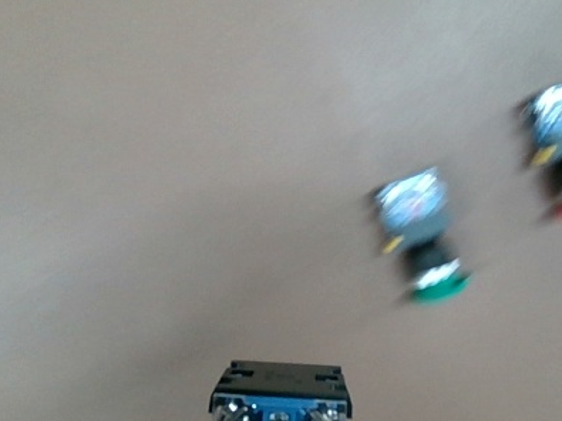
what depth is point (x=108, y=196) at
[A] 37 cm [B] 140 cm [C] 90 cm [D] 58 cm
[A]

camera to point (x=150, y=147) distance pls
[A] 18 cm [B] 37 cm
[B]

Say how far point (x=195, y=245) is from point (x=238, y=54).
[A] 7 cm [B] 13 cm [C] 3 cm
[B]

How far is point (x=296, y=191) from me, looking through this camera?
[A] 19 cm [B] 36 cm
[B]

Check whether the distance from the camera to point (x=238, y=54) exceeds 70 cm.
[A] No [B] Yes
[A]

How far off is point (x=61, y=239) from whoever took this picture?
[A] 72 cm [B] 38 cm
[B]

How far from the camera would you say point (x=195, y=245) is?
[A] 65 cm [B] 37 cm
[B]

